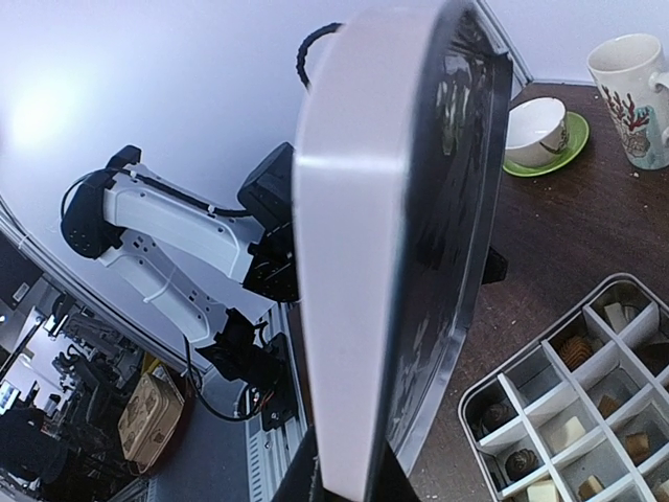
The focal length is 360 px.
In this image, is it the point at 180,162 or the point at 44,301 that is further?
the point at 44,301

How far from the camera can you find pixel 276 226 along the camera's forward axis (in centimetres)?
33.4

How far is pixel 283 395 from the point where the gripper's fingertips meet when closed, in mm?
457

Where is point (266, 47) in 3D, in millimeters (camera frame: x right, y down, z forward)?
(-130, -354, 549)

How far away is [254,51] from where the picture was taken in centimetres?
54.8

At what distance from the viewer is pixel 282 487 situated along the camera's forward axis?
61mm

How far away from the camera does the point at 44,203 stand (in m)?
0.549

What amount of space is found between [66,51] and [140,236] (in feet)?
1.454

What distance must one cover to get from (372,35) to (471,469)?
335 mm

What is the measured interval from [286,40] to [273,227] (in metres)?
0.411

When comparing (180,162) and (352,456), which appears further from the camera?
(180,162)

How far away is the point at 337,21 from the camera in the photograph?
556 mm

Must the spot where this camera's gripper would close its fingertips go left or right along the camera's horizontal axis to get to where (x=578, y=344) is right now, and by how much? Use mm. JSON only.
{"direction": "right", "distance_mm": 197}

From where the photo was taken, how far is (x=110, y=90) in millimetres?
510

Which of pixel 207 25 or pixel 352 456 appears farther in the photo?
pixel 207 25

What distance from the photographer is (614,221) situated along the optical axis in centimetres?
30.8

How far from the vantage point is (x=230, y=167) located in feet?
2.049

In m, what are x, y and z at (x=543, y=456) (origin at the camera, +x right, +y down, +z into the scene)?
(0.140, 0.143, 0.187)

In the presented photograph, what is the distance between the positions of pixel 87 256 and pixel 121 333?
1.364ft

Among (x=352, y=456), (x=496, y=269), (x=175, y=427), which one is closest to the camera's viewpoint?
(x=352, y=456)

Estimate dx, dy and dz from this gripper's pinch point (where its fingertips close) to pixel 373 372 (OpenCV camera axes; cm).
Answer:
(0.3, -3.8, -4.8)

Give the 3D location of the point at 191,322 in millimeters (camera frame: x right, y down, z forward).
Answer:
(-201, 101, 447)

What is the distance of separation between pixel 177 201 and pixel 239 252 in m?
0.086

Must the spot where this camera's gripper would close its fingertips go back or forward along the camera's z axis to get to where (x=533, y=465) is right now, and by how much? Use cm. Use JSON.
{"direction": "forward", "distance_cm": 11.1}

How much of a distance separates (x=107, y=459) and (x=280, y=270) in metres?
3.272

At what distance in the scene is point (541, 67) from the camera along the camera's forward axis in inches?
23.16

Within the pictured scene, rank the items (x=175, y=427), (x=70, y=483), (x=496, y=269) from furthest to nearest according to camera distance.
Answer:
(x=70, y=483), (x=175, y=427), (x=496, y=269)
